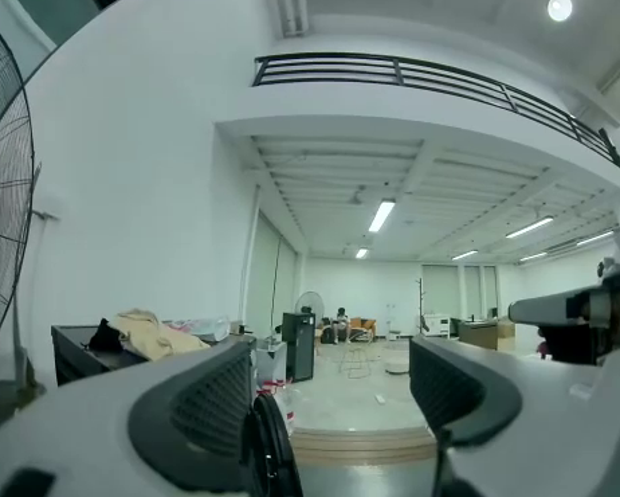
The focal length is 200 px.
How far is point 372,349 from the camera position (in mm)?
4460

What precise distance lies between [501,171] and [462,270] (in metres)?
4.790

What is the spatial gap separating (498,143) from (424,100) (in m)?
0.764

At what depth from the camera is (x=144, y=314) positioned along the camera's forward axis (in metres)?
0.473

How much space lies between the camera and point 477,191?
2.354 metres

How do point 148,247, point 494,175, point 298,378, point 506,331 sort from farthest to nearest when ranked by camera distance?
1. point 506,331
2. point 298,378
3. point 494,175
4. point 148,247

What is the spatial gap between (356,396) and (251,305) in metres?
1.921

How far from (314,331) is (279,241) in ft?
6.612

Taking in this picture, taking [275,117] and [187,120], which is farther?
[275,117]

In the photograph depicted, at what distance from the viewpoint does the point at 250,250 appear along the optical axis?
7.932ft

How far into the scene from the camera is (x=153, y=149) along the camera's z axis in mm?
981

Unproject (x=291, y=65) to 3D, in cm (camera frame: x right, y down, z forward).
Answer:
(-24.9, -207.8, 184.0)

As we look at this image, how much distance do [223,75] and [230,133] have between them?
0.569 metres

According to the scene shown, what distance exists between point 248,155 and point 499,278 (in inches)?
313.09

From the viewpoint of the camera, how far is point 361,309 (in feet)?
18.606

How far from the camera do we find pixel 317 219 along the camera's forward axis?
4.077m

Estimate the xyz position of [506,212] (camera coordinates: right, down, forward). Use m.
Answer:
(3.259, -0.597, 2.478)

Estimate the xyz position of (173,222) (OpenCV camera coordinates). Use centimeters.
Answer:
(-91.3, -17.2, 123.4)

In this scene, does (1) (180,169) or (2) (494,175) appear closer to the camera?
(1) (180,169)

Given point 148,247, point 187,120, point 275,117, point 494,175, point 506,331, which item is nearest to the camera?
point 148,247

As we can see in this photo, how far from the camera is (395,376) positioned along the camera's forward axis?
2770mm

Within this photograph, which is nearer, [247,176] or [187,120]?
[187,120]

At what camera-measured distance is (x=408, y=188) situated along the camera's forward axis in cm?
231.6
